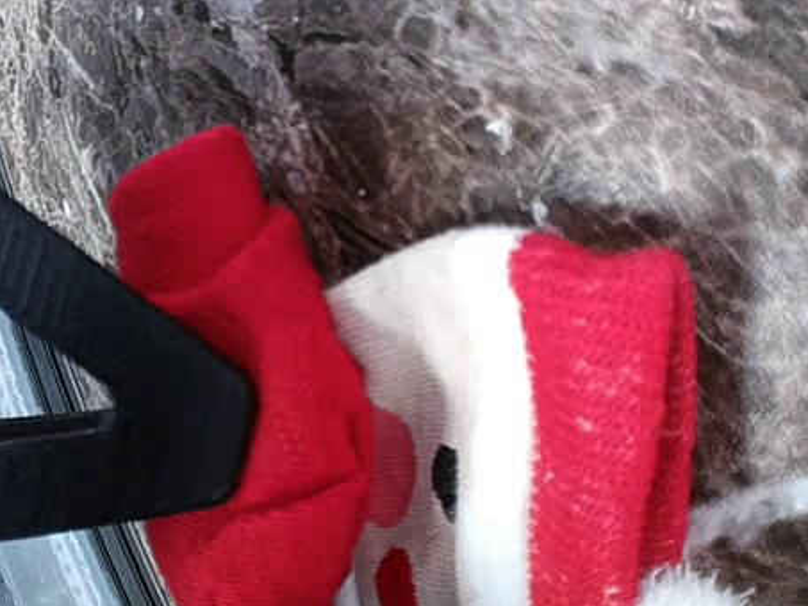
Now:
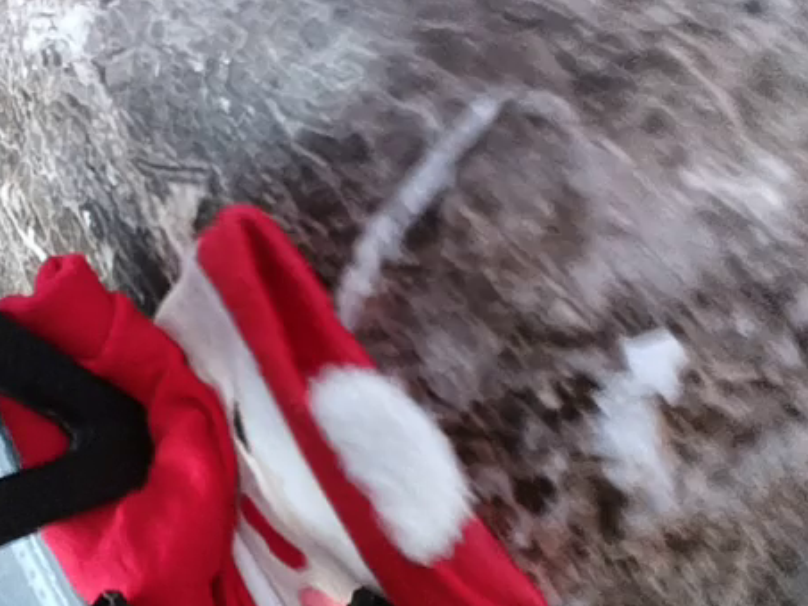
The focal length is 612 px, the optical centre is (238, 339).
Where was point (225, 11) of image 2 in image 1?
[581, 61]
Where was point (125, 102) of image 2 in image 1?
[327, 119]
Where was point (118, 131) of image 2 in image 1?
[304, 156]
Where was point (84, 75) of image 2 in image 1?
[251, 51]
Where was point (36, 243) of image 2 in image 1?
hidden
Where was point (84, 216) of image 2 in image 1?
hidden
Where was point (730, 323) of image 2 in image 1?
out of view
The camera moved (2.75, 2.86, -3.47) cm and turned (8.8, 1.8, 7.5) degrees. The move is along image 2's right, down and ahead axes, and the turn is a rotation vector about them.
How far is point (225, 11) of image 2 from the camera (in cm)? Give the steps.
In image 1: (581, 61)
Lens distortion: too large to triangulate
Depth ≈ 8.3 cm
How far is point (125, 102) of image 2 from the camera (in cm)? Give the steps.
In image 1: (327, 119)
Lens distortion: too large to triangulate
Depth ≈ 11.0 cm
